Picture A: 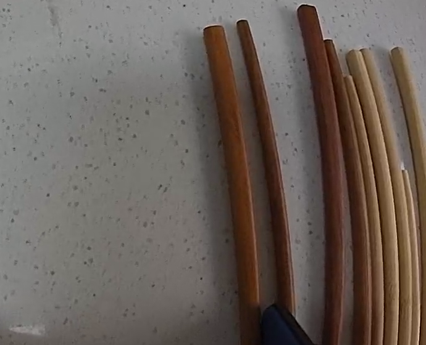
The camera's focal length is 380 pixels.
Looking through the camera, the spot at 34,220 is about 109 mm away.
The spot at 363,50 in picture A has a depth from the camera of 153 mm.
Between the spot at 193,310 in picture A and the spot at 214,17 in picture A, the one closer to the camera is the spot at 193,310 in picture A.
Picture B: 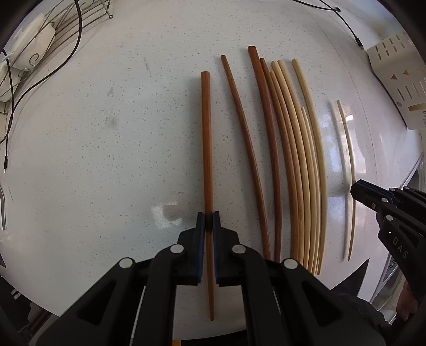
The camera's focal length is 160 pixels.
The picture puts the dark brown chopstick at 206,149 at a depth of 124 mm.
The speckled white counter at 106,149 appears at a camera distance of 124 mm.
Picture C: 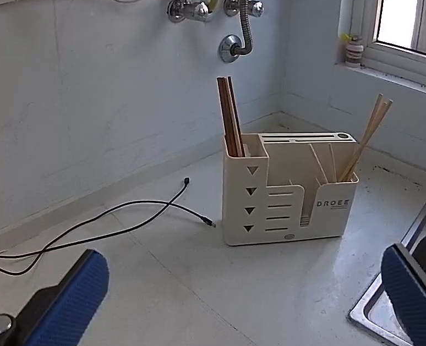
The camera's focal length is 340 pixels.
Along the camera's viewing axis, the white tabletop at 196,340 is 407 mm out.
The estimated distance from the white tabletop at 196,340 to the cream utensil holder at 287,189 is 255 mm.
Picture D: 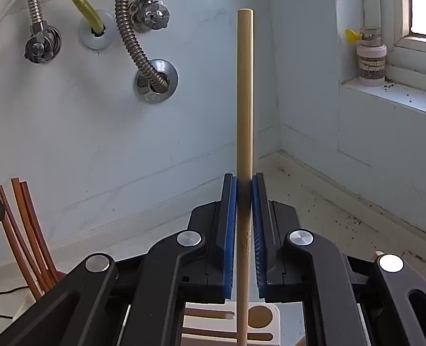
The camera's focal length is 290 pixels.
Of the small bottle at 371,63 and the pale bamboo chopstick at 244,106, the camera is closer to the pale bamboo chopstick.
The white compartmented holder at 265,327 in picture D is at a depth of 176 mm.
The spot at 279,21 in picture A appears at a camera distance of 150 mm.
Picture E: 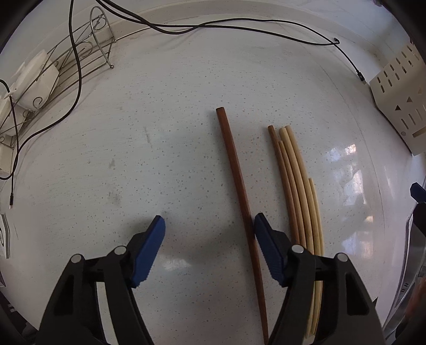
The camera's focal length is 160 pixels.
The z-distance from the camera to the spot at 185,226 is 125 mm.
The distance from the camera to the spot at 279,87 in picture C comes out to 912 mm.
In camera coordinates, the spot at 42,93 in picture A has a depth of 119 mm.
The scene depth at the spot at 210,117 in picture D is 483 mm.
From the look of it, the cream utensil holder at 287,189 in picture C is 498 mm from the camera.
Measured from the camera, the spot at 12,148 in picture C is 492 mm away.
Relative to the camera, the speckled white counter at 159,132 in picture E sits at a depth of 139 mm.
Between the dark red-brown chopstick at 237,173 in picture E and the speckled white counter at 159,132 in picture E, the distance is 77 mm.
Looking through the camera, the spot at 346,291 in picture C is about 463 mm away.
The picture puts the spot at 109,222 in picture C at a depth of 612 mm.
